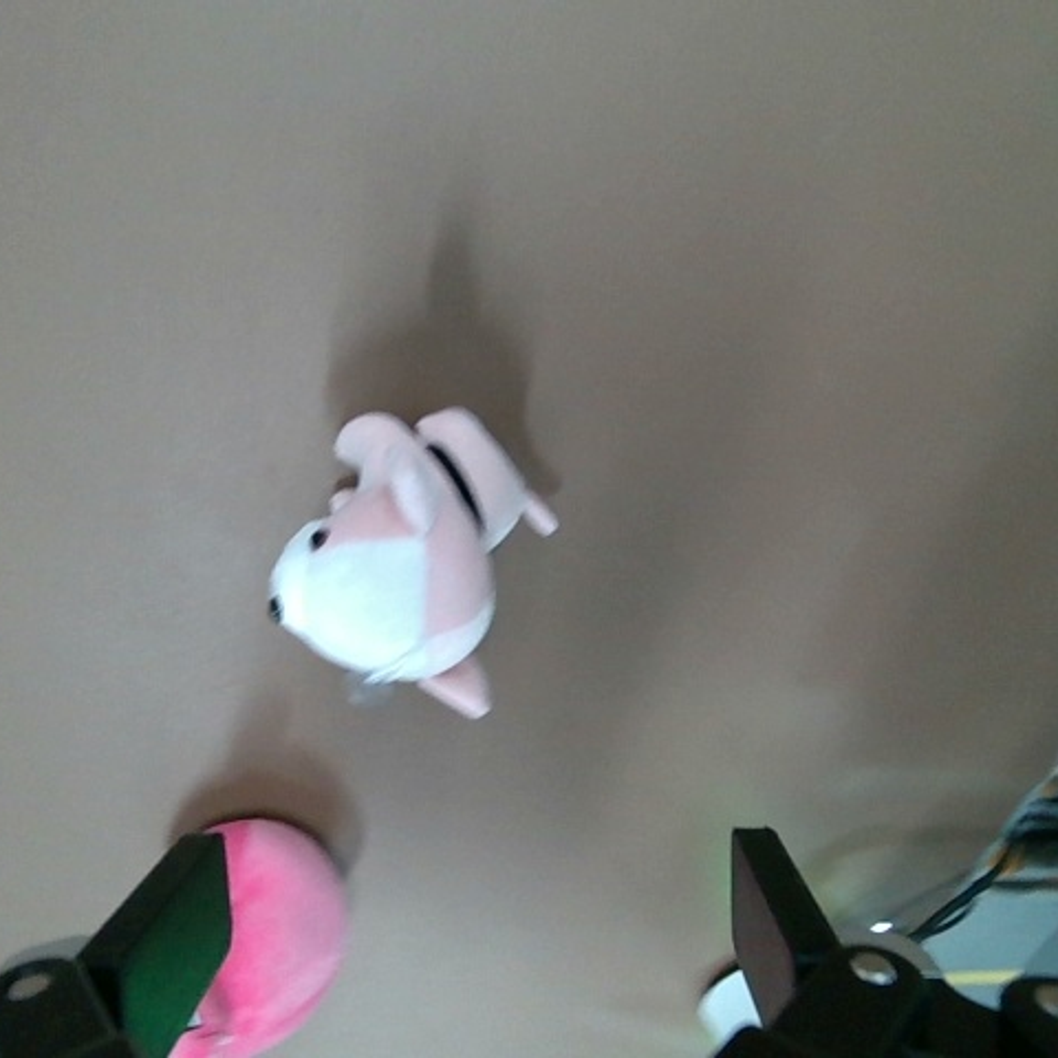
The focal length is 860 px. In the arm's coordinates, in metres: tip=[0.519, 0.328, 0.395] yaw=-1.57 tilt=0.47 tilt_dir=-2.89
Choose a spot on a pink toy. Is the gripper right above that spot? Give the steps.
Pink toy: at (382, 583)
Spot straight below the gripper: (425, 273)
Error right in the picture ≈ -0.033 m
Error up in the picture ≈ -0.108 m
Picture right, in the arm's axes = (cos(yaw), sin(yaw)) = (cos(-1.57), sin(-1.57)) = (0.001, -1.000)
Picture up, in the arm's axes = (-sin(yaw), cos(yaw)) = (1.000, 0.001)
Move = error right × picture right + error up × picture up = -0.033 × (0.001, -1.000) + (-0.108) × (1.000, 0.001) = (-0.108, 0.033) m
New position = tip + move = (0.519, 0.328) + (-0.108, 0.033) = (0.411, 0.361) m
Length of the move = √((-0.108)² + 0.033²) = 0.113 m
Lined up (within 0.02 m)? 0.113 ≥ 0.02, so no
